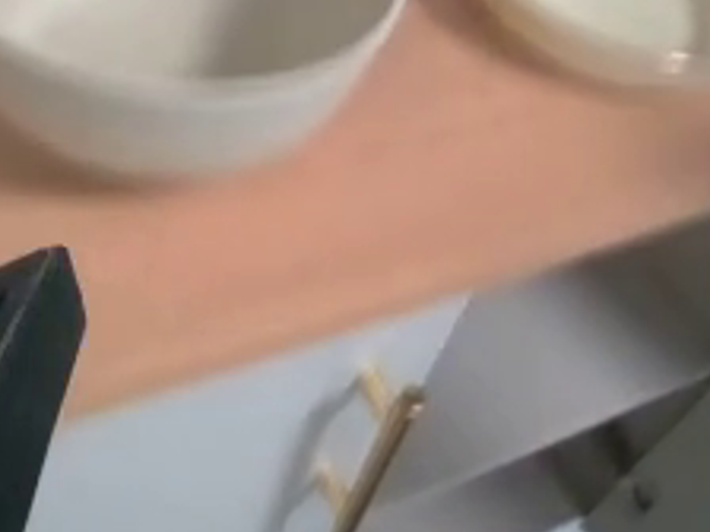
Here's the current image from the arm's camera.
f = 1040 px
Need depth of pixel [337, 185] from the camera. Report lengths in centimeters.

36.3cm

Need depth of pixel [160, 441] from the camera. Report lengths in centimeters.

38.2cm

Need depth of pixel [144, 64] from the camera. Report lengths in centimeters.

36.5cm

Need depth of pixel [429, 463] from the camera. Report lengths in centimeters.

71.5cm

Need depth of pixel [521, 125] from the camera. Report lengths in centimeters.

40.4cm

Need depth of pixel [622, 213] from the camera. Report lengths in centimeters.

39.8cm

